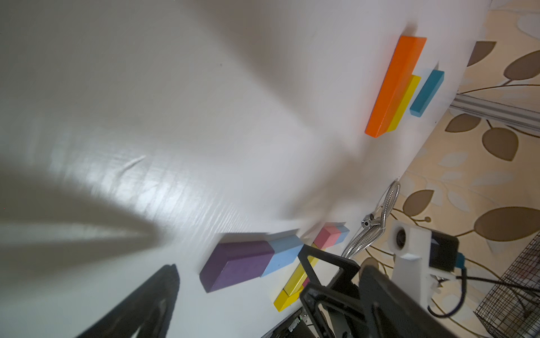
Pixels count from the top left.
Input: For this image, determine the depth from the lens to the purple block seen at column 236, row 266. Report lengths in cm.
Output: 13.6 centimetres
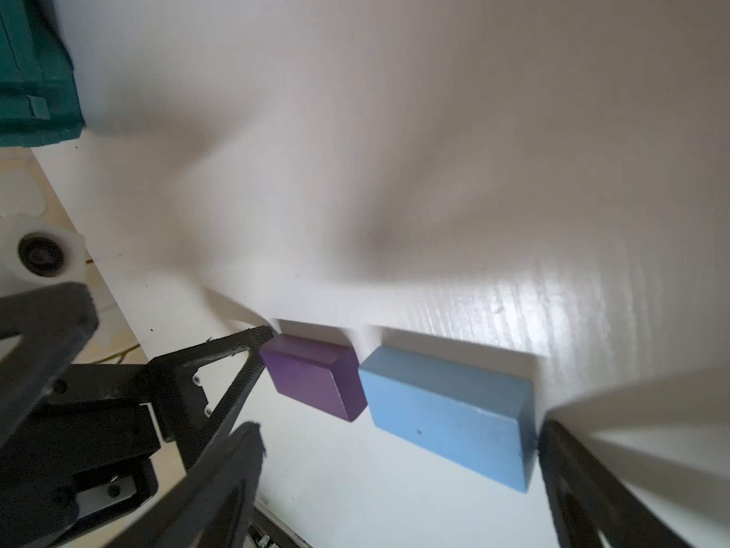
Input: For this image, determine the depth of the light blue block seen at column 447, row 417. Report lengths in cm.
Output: 9.2 centimetres
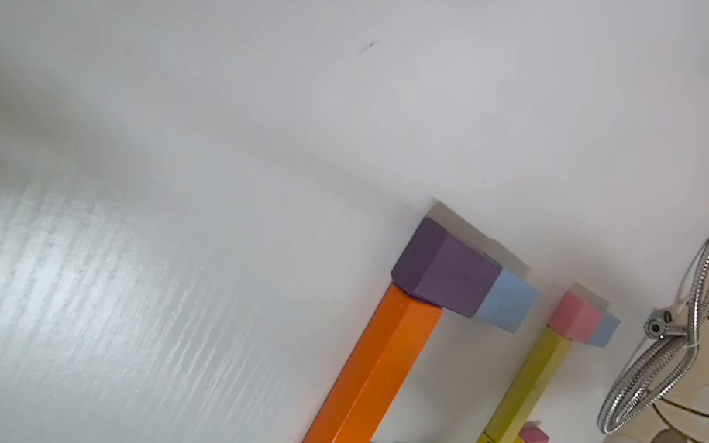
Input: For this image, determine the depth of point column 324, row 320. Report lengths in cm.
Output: 20.9 centimetres
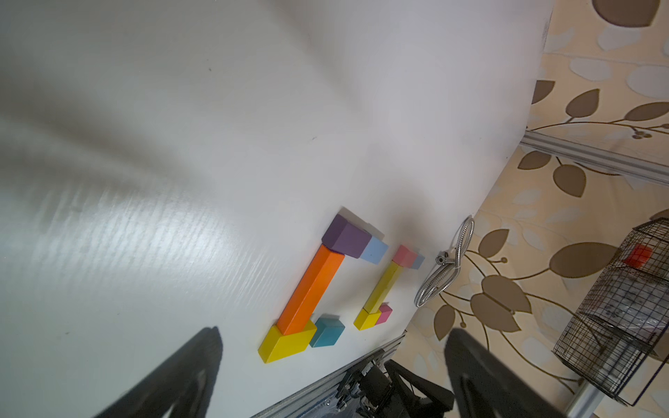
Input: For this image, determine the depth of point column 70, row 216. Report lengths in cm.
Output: 9.5 centimetres
